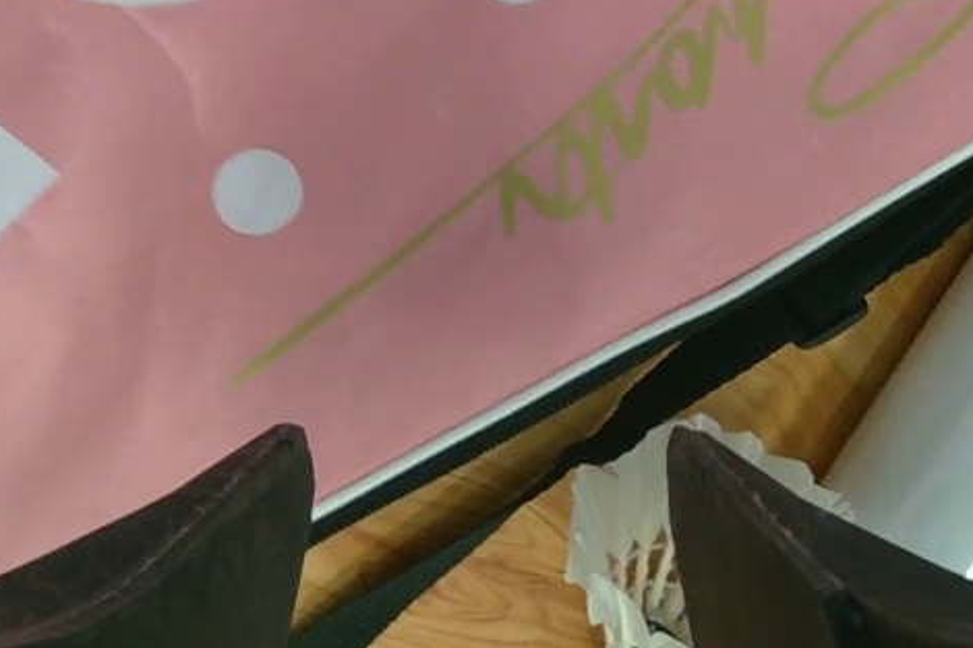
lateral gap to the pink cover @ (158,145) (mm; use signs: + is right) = -51
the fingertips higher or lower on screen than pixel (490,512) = higher
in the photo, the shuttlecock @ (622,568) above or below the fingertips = below
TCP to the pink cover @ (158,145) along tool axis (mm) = 38
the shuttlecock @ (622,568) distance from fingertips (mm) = 75
